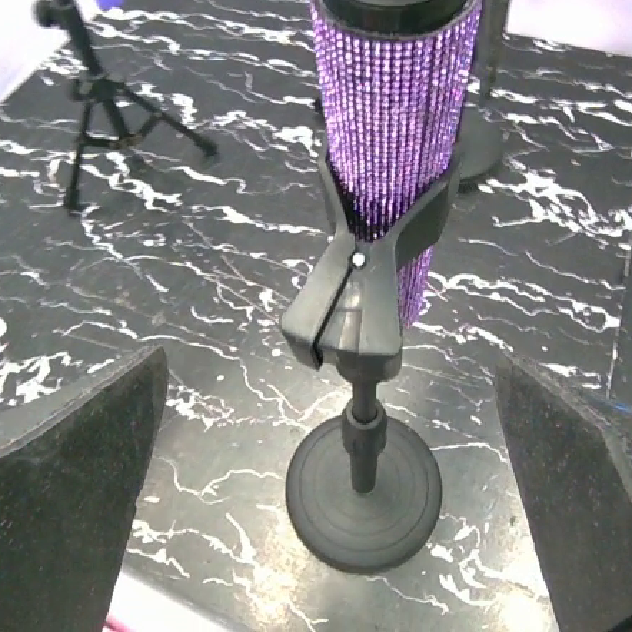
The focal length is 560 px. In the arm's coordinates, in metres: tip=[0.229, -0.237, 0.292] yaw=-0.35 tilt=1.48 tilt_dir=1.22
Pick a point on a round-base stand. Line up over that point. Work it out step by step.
Round-base stand: at (358, 532)
Spot straight below the gripper: (347, 549)
Gap right in the picture ≈ 0.007 m
Gap up in the picture ≈ 0.010 m
Picture right, in the arm's axes = (cos(yaw), sin(yaw)) = (cos(-0.35), sin(-0.35)) = (0.939, -0.343)
Picture up, in the arm's axes = (-sin(yaw), cos(yaw)) = (0.343, 0.939)
Move = gap right * picture right + gap up * picture up = 0.007 * (0.939, -0.343) + 0.010 * (0.343, 0.939) = (0.010, 0.007) m
Goal = tip + move = (0.229, -0.237) + (0.010, 0.007) = (0.239, -0.230) m
Distance to move = sqrt(0.010^2 + 0.007^2) = 0.012 m
Lined up to begin with (within 0.02 m)? 0.012 < 0.02, so yes
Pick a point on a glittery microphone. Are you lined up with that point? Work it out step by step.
Glittery microphone: at (396, 9)
Spot straight below the gripper: (347, 549)
Gap right in the picture ≈ 0.016 m
Gap up in the picture ≈ 0.045 m
Picture right, in the arm's axes = (cos(yaw), sin(yaw)) = (cos(-0.35), sin(-0.35)) = (0.939, -0.343)
Picture up, in the arm's axes = (-sin(yaw), cos(yaw)) = (0.343, 0.939)
Move = gap right * picture right + gap up * picture up = 0.016 * (0.939, -0.343) + 0.045 * (0.343, 0.939) = (0.030, 0.037) m
Goal = tip + move = (0.229, -0.237) + (0.030, 0.037) = (0.259, -0.200) m
Distance to move = sqrt(0.030^2 + 0.037^2) = 0.048 m
Lined up (within 0.02 m)? 0.048 >= 0.02, so no
